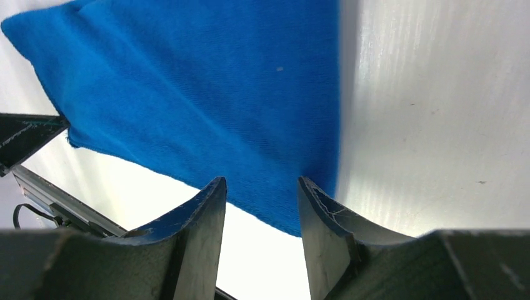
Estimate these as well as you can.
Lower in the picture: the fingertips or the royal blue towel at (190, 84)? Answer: the fingertips
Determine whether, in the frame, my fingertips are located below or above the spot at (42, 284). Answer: above
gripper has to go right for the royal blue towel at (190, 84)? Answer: no
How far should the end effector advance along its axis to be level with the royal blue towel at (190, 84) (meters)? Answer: around 0.069 m
